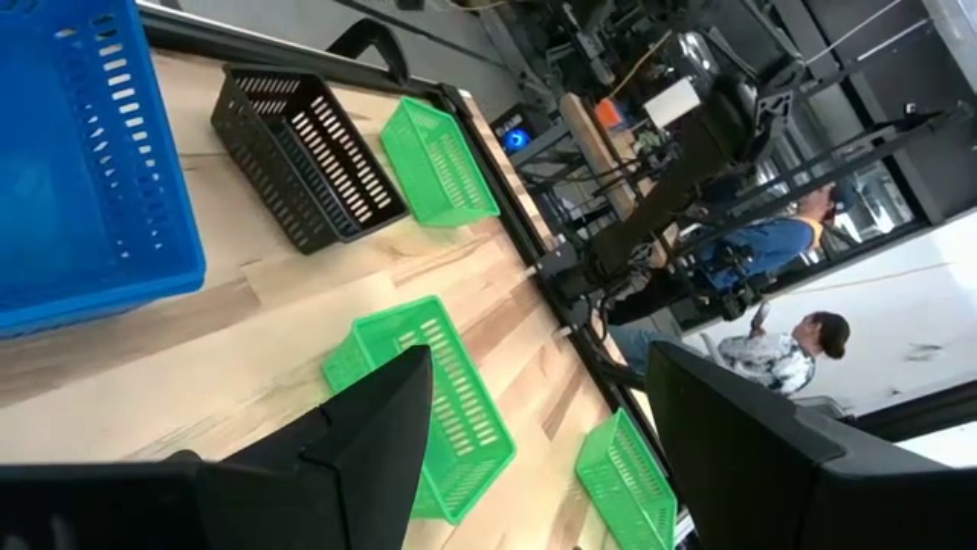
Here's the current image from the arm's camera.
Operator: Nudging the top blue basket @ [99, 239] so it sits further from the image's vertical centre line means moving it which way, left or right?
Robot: Left.
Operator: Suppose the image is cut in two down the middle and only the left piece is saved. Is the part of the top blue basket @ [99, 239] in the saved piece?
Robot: Yes.
